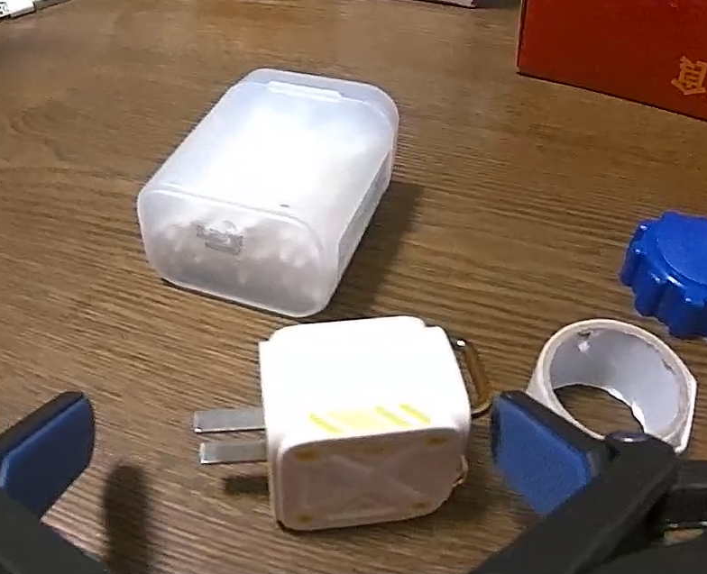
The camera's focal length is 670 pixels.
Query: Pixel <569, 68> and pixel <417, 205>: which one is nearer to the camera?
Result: pixel <417, 205>
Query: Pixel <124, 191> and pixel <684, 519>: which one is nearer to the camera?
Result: pixel <684, 519>
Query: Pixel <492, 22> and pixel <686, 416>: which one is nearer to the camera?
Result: pixel <686, 416>
